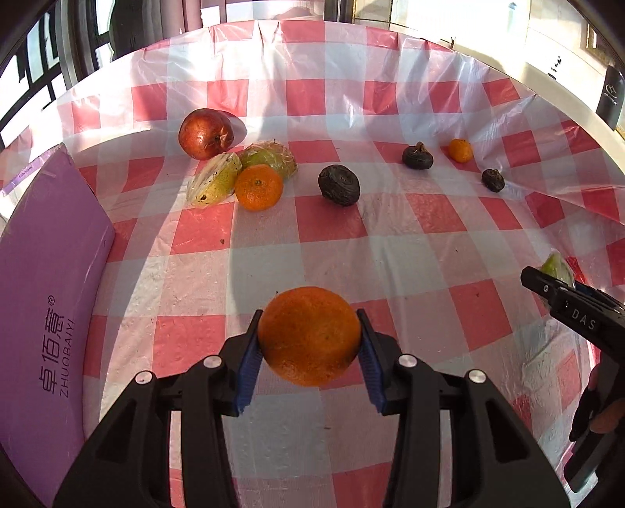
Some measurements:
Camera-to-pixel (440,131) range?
12in
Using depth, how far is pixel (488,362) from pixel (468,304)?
2in
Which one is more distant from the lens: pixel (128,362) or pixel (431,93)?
pixel (431,93)
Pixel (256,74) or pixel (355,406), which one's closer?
pixel (355,406)
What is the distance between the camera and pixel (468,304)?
6in
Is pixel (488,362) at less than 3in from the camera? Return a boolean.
false
